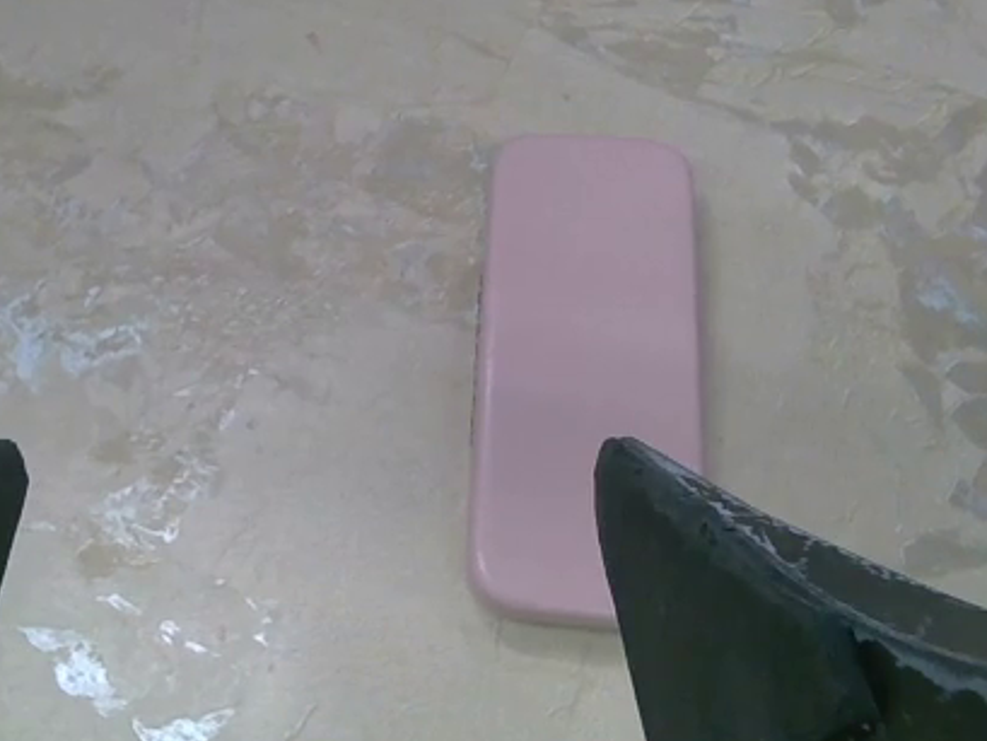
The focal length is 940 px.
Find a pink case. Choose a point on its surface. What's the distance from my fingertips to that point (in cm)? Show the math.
Where the fingertips would meet: pixel (305, 460), depth ≈ 14.8 cm
Pink case: pixel (587, 372), depth ≈ 29.5 cm
Forward = object depth - fingertip depth = 29.5 - 14.8 = 14.7 cm
Right of the fingertips ≈ 8.0 cm
Down from the fingertips ≈ -0.3 cm
Distance = √(forward² + right² + down²) = √(14.7² + 8.0² + (-0.3)²) = 16.7 cm
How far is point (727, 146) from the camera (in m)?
0.36
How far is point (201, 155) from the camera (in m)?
0.37
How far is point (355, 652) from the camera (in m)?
0.29
